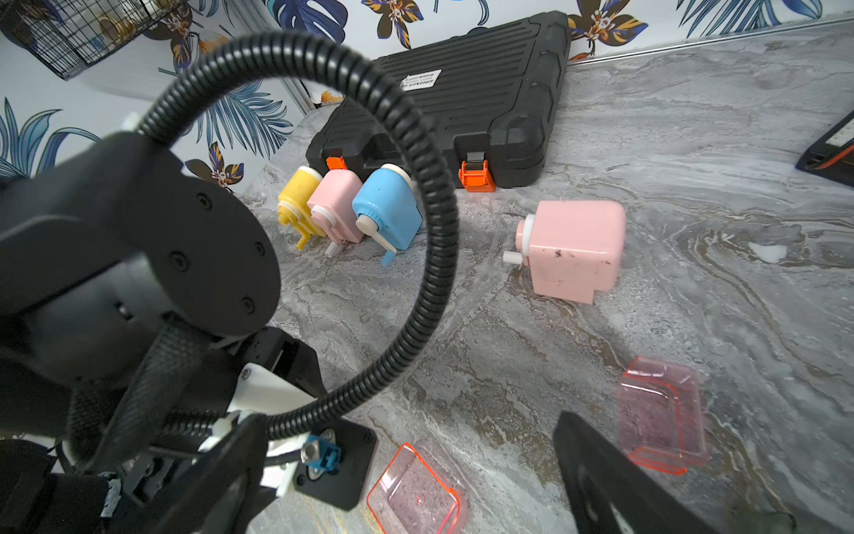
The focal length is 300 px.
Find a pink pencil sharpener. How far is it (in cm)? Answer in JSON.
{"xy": [570, 238], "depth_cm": 22.9}
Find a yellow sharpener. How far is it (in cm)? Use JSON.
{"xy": [295, 214], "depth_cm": 42.5}
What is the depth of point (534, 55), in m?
0.396
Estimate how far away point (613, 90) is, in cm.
42.0
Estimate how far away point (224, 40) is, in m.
0.663
